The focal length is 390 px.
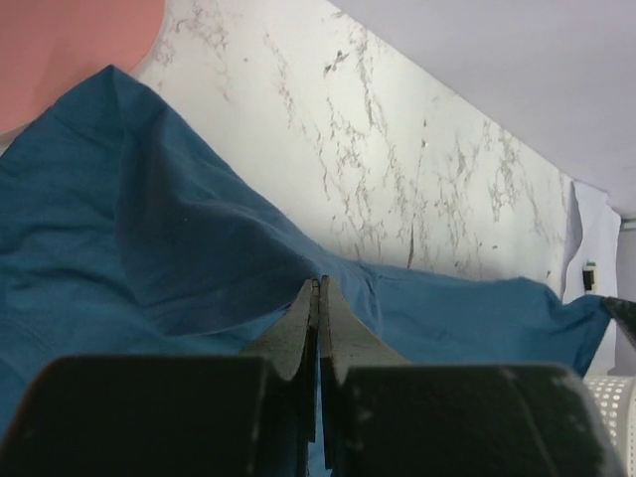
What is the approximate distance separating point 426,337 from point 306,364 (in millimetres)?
335

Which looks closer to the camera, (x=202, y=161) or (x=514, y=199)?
(x=202, y=161)

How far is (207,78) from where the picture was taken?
0.302 metres

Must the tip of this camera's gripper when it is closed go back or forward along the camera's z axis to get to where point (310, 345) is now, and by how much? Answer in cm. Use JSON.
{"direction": "back", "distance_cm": 5.9}

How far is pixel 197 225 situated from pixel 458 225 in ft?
1.118

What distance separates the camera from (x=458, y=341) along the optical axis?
0.401 m

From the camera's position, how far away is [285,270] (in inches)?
7.54

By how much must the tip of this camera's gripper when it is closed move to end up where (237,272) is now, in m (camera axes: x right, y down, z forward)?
(-0.043, -0.002, 0.054)

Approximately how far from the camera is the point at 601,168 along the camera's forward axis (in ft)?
1.949

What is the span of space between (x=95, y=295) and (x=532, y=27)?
1.430 feet

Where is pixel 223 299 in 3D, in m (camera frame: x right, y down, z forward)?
(-0.053, 0.031, 0.205)

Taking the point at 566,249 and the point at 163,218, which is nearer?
the point at 163,218

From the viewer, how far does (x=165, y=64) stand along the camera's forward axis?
28.5 centimetres

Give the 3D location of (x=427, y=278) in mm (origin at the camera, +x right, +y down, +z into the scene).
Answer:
(102, 38, 381)

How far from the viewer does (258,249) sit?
0.655ft

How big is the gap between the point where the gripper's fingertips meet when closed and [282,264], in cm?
4.8

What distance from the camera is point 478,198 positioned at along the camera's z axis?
491mm

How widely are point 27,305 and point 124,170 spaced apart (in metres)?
0.098

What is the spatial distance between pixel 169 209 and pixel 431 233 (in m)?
0.301

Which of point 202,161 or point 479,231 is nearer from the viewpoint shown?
point 202,161

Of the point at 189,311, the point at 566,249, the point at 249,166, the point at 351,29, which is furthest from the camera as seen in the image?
the point at 566,249

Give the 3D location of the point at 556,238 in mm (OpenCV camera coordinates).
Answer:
(359, -2, 596)

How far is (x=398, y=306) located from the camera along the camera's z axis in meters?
0.363

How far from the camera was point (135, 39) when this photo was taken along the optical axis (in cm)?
24.7

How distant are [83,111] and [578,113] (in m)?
0.529

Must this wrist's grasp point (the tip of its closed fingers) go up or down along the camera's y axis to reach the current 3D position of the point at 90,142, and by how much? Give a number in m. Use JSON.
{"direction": "up", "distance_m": 0.080}

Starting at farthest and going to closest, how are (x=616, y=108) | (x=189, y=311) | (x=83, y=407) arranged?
(x=616, y=108) > (x=189, y=311) > (x=83, y=407)
